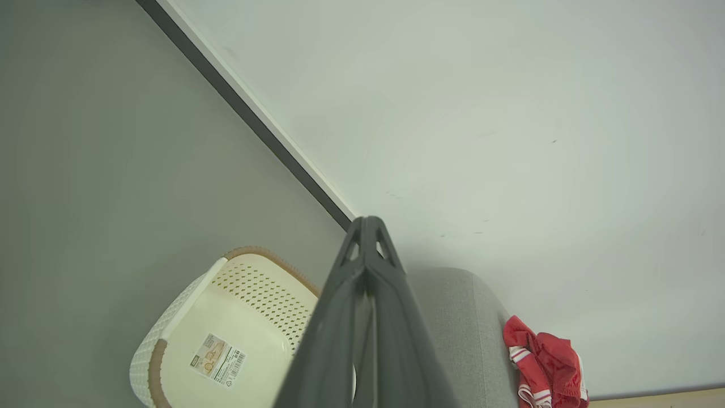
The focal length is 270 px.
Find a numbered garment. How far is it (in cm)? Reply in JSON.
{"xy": [215, 353], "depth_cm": 44.5}
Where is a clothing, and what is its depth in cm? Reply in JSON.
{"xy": [545, 357], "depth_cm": 52.7}
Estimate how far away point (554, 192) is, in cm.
64.5
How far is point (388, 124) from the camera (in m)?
0.603
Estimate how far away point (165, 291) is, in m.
0.415
